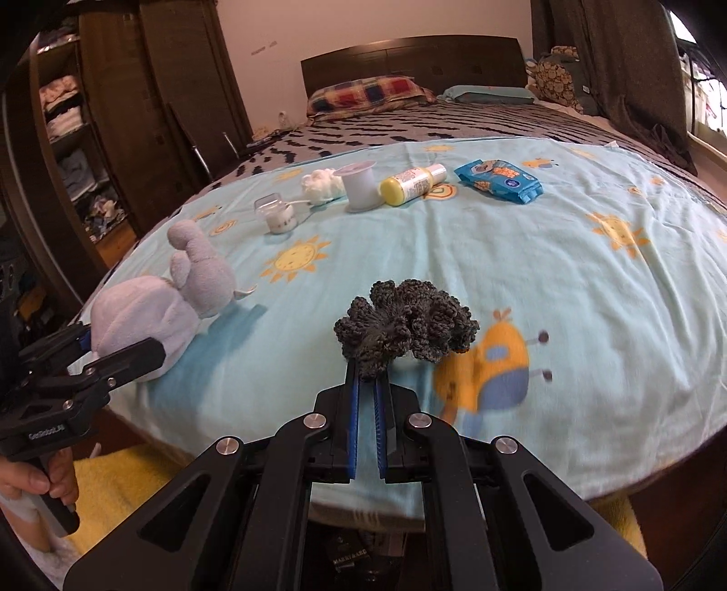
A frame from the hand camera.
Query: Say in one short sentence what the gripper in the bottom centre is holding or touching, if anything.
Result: Its tips are at a dark grey, ruffled fabric item that looks like a scrunchie.
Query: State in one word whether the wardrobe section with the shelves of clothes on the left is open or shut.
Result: Open
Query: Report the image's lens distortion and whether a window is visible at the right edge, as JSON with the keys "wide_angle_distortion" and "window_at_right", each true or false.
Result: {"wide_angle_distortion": true, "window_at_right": true}
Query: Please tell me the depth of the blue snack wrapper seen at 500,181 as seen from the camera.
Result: About 8.9 inches.
